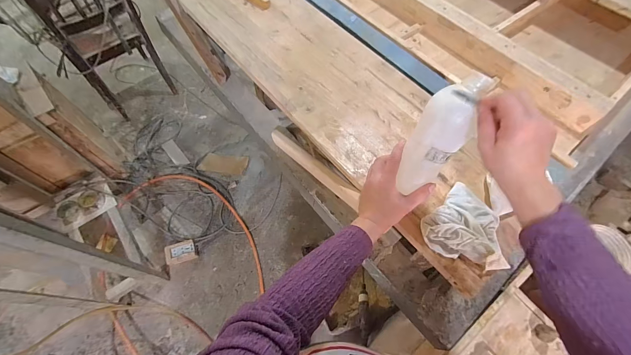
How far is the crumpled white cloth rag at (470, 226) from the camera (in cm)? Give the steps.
Endpoints: (439, 206), (508, 269)
Real size ~ 16.1 cm
Size in pixels = sqrt((508 - 439)**2 + (269 - 206)**2) = 93 px
Focal length ~ 280 px
Depth = focal length * real size / size in pixels = 280 * 16.1 / 93 = 48.5 cm
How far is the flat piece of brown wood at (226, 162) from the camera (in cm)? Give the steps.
Endpoints: (200, 162), (247, 166)
Real size ~ 27.8 cm
Size in pixels = sqrt((247 - 200)**2 + (166 - 162)**2) = 47 px
Depth = focal length * real size / size in pixels = 280 * 27.8 / 47 = 165.6 cm
